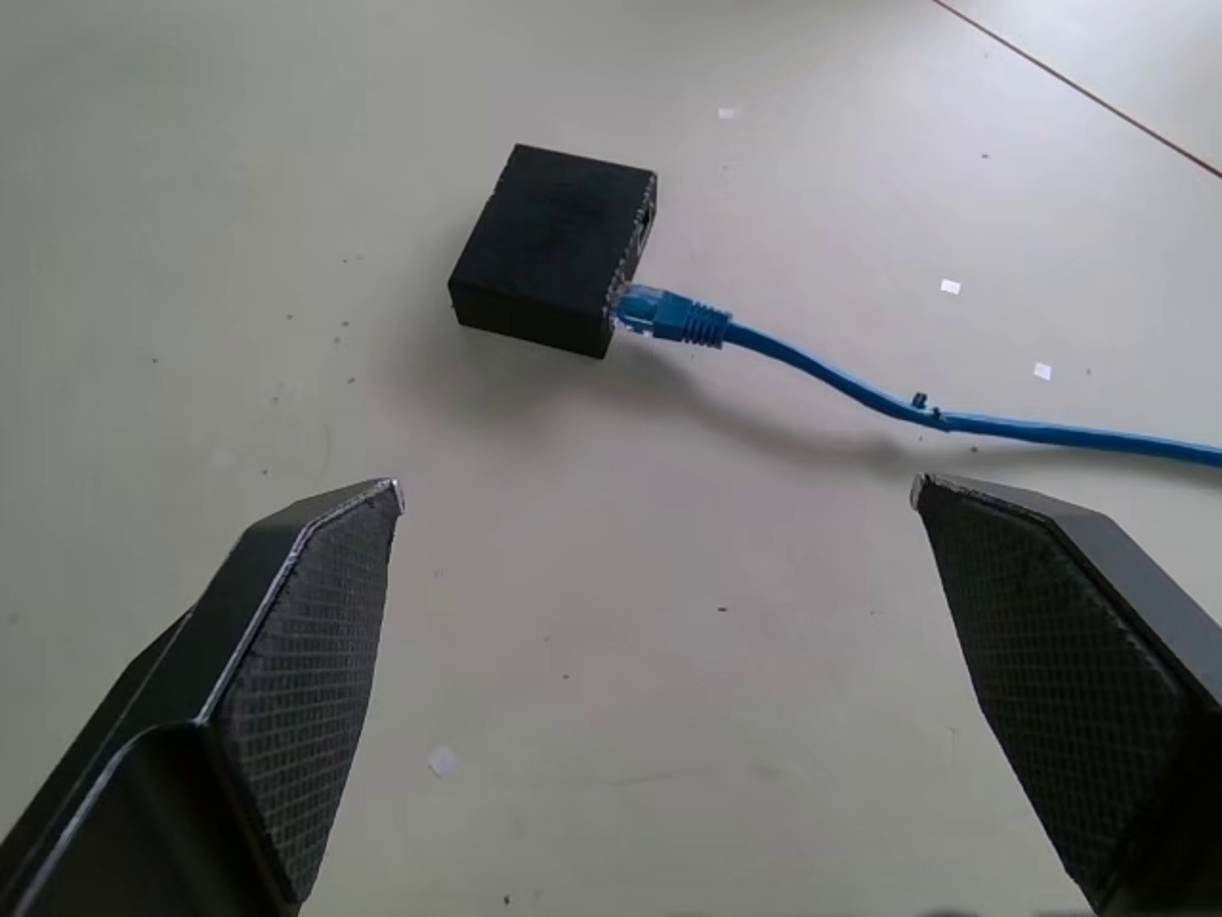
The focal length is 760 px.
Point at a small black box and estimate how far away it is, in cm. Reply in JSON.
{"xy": [554, 253], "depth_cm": 20.5}
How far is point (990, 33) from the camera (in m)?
0.283
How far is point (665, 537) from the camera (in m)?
0.189
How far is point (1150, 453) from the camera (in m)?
0.199
